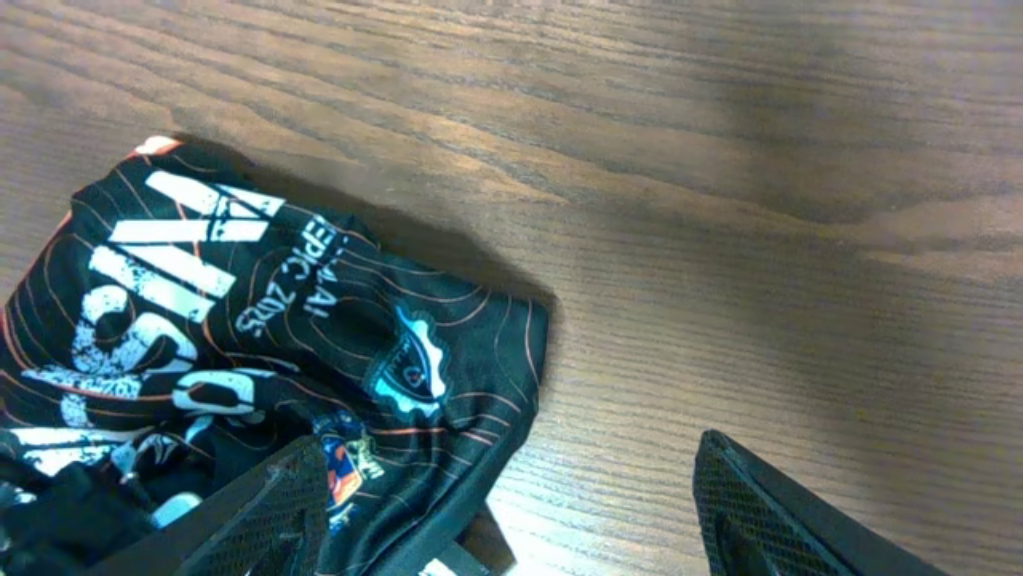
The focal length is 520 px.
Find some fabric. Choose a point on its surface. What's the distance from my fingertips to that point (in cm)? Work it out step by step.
Where the fingertips would meet: at (505, 476), depth: about 9.5 cm
Fabric: at (221, 328), depth: about 21.5 cm
Forward = object depth - fingertip depth = 21.5 - 9.5 = 12.0 cm
Right of the fingertips: about -11.9 cm
Down from the fingertips: about -1.7 cm
Total distance = sqrt(forward^2 + right^2 + down^2) = sqrt(12.0^2 + (-11.9)^2 + (-1.7)^2) = 17.0 cm
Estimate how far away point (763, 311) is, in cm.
24.1
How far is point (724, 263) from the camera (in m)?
0.244
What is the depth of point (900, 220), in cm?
24.3
